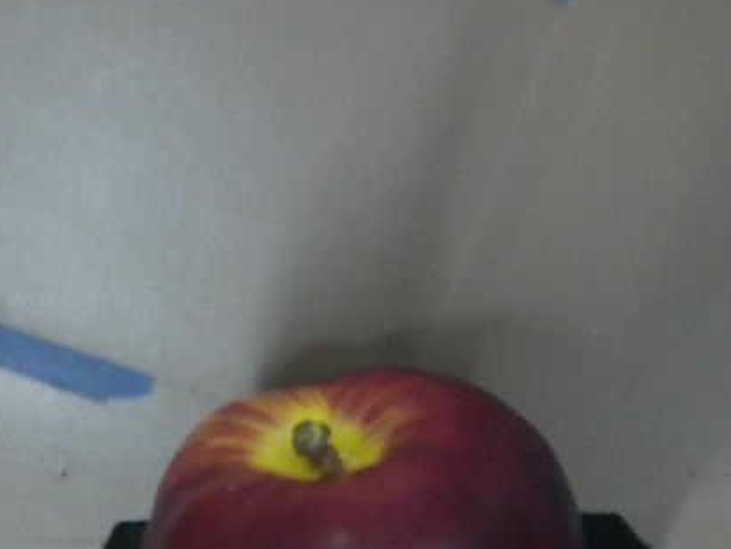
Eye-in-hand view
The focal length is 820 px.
Let me know the depth of pixel (682, 216). Answer in metres. Just the number. Answer: 0.157
Estimate how far from the lens pixel (553, 303) is. Answer in metres. Just the number. Answer: 0.163
Which is nearer to the camera, would you say: pixel (399, 523) or pixel (415, 30)? Answer: pixel (399, 523)
Tell me the distance between the camera and pixel (222, 140). Answer in metres. Just the number. Answer: 0.156
Would you say pixel (450, 351) sits under 0.12 m away from the camera? Answer yes or no. Answer: No
How far is pixel (730, 154) from where the picture was taken, in metres? Just the number. Answer: 0.154
If you stretched a string from pixel (222, 140) straight to pixel (415, 30), how long would it be, in metres? Just the number. Answer: 0.042
